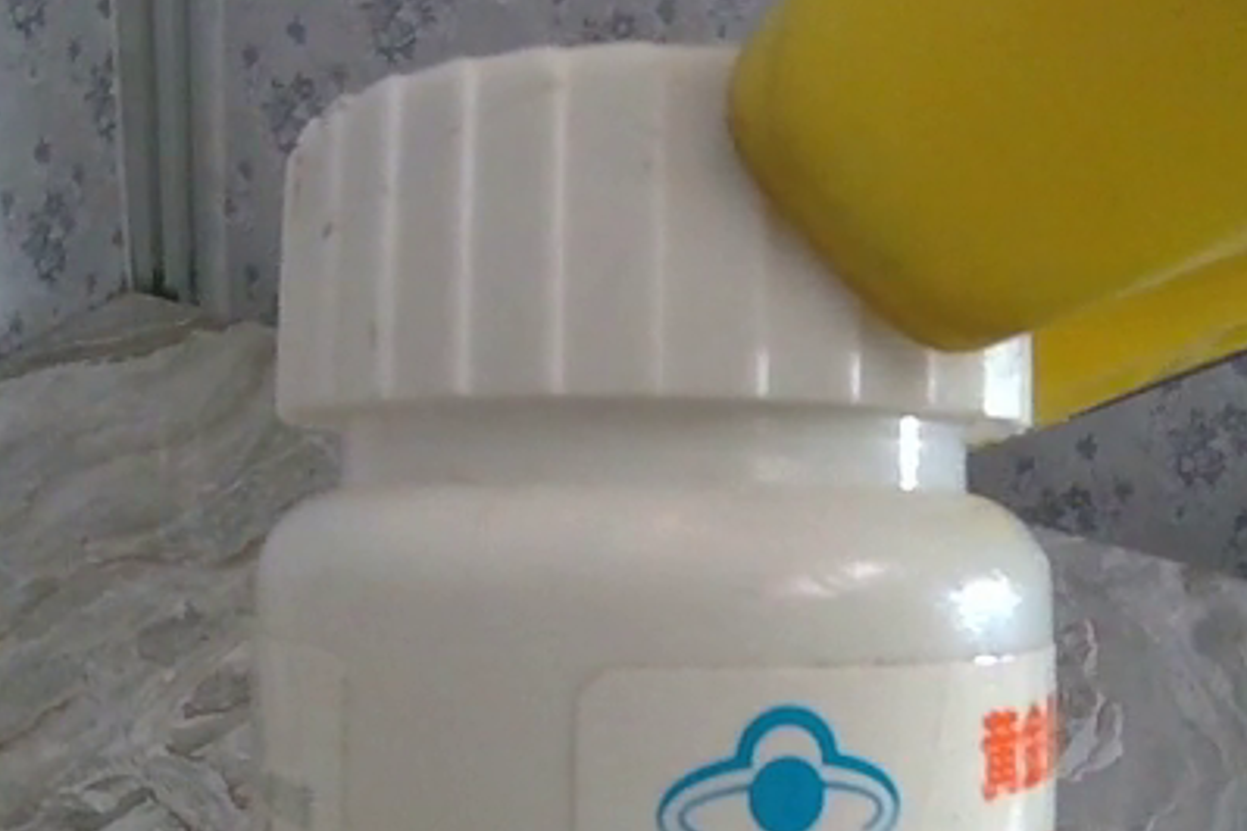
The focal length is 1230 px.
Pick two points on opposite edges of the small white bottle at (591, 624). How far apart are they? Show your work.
Real size ≈ 3.8 cm
Opposite edges: (257, 624), (1051, 624)
Size in pixels = 1051 - 257 = 794 px
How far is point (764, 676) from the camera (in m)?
0.050
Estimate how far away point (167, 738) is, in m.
0.396
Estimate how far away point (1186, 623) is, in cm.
54.1
